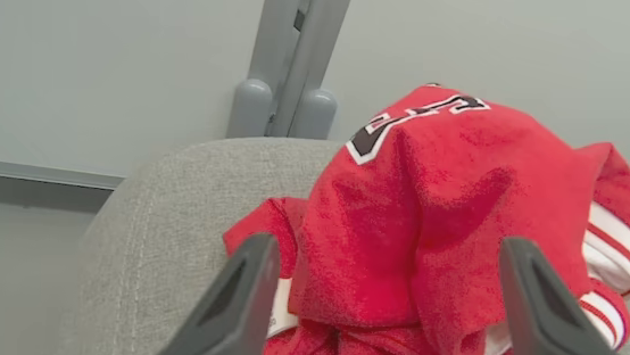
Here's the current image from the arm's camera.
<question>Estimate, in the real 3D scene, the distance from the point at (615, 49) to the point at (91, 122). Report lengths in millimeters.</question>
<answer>Approx. 600 mm.</answer>
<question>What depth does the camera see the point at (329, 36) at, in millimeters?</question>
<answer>Approx. 612 mm.</answer>
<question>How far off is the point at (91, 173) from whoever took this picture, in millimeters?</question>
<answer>Approx. 668 mm.</answer>
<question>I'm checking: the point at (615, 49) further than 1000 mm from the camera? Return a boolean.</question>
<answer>False</answer>
